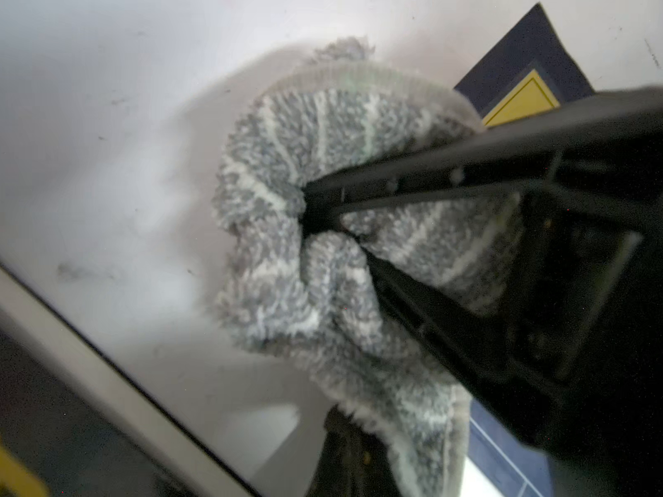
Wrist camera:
Input: What's the distance to the grey-and-white fluffy cloth @ <296, 142> from the camera position in metres? Answer in JSON.
Output: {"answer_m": 0.068}
Input: 0.15 meters — is point <88, 285> closer than that to the camera? Answer in JSON.
Output: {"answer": true}
Input: Compute the depth of point <255, 455> in camera coordinates. Answer in metres. Answer in JSON.
Output: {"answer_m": 0.092}
Input: Which is farther out, point <77, 257> or point <267, 93>? Answer in JSON.
Output: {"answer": "point <77, 257>"}
Input: Point <229, 449> is how far from the camera in metres? Answer in JSON.
Output: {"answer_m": 0.091}
Input: How far from the camera would you say point <328, 394> is in metres? Answer in JSON.
Output: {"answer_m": 0.076}
